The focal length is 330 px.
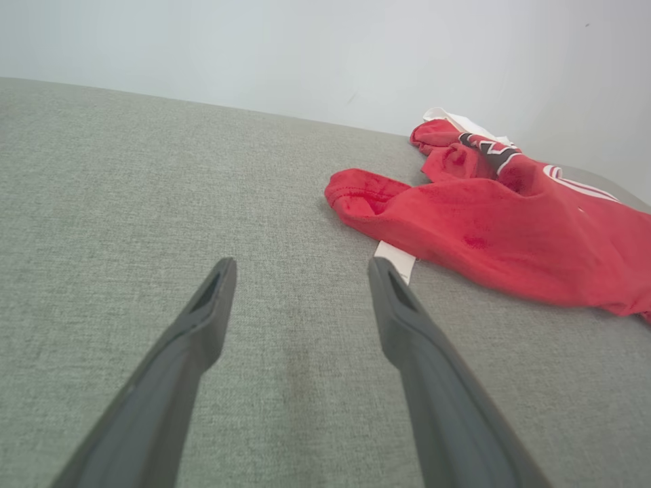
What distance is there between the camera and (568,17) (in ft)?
1.927

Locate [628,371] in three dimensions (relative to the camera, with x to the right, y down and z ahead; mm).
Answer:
(195, 82, 213)

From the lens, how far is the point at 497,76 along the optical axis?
24.63 inches

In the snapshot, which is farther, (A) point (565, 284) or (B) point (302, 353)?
(A) point (565, 284)

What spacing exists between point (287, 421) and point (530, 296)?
185mm

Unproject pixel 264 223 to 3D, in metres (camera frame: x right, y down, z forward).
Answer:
(-0.040, -0.014, 0.216)

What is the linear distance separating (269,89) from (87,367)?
0.519 m

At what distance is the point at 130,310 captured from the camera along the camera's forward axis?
147 millimetres

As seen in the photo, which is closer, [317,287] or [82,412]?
[82,412]

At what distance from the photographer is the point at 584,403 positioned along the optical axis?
0.186 metres

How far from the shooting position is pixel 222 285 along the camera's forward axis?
0.093 meters

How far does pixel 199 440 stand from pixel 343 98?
0.574 metres

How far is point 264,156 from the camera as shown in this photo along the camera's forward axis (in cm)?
28.8

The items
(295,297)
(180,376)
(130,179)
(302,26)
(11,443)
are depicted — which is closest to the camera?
(180,376)

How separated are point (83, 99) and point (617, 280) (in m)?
0.476

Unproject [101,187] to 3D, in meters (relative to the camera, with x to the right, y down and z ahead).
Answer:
(-0.145, -0.037, 0.201)

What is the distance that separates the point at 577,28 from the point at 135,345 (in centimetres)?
82.6

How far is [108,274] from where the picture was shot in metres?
0.157

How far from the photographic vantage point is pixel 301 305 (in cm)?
17.7

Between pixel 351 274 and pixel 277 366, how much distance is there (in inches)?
2.99

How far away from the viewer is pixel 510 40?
590mm

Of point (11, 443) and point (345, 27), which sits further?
point (345, 27)

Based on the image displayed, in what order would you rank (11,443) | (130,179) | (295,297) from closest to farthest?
(11,443) < (295,297) < (130,179)
